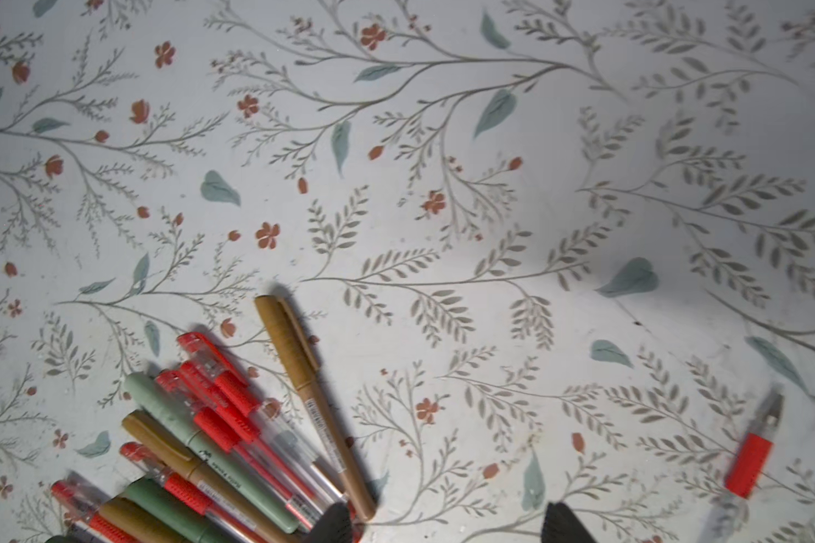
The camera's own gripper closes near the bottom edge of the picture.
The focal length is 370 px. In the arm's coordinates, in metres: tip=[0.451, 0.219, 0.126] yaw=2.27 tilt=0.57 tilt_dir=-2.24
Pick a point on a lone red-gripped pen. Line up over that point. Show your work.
Lone red-gripped pen: at (749, 465)
Where the gripper would land: (480, 431)
Offset right in the image ≈ 0.133 m
Offset up in the image ≈ -0.008 m
Image right, in the arm's axes = (cos(yaw), sin(yaw)) = (cos(2.27), sin(2.27)) = (-0.644, 0.765)
Image up, in the arm's axes = (-sin(yaw), cos(yaw)) = (-0.765, -0.644)
Move = offset right × image right + offset up × image up = 0.133 × (-0.644, 0.765) + (-0.008) × (-0.765, -0.644) = (-0.080, 0.107) m
Target = tip + move = (0.451, 0.219) + (-0.080, 0.107) = (0.371, 0.326) m
Length of the move = √((-0.080)² + 0.107²) = 0.134 m
Lined up before the move (within 0.02 m)? 0.134 ≥ 0.02, so no
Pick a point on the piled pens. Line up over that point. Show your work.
Piled pens: at (186, 482)
Where the gripper would land: (480, 431)
Offset right in the image ≈ -0.177 m
Offset up in the image ≈ -0.033 m
Image right, in the arm's axes = (cos(yaw), sin(yaw)) = (cos(2.27), sin(2.27)) = (-0.644, 0.765)
Image up, in the arm's axes = (-sin(yaw), cos(yaw)) = (-0.765, -0.644)
Move = offset right × image right + offset up × image up = -0.177 × (-0.644, 0.765) + (-0.033) × (-0.765, -0.644) = (0.139, -0.114) m
Target = tip + move = (0.451, 0.219) + (0.139, -0.114) = (0.590, 0.105) m
Length of the move = √(0.139² + (-0.114)²) = 0.180 m
Lined up before the move (within 0.02 m)? 0.180 ≥ 0.02, so no
